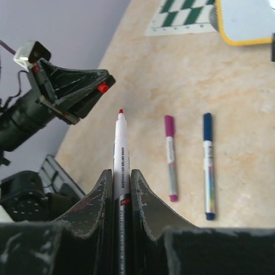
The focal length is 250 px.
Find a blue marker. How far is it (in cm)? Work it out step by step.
Pixel: (208, 162)
Endpoints: (207, 113), (210, 220)
Apparent size = √((210 - 207)² + (220 - 113)²) = 107 px
Real size ≈ 14.1 cm
Depth = focal length × real size / apparent size = 250 × 14.1 / 107 = 32.9 cm
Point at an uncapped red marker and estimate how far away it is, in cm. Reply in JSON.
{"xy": [121, 145], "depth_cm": 14.9}
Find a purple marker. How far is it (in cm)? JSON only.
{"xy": [170, 156], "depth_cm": 36.6}
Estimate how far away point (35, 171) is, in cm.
78.2
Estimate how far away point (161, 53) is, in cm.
50.4
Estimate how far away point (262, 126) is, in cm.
28.4
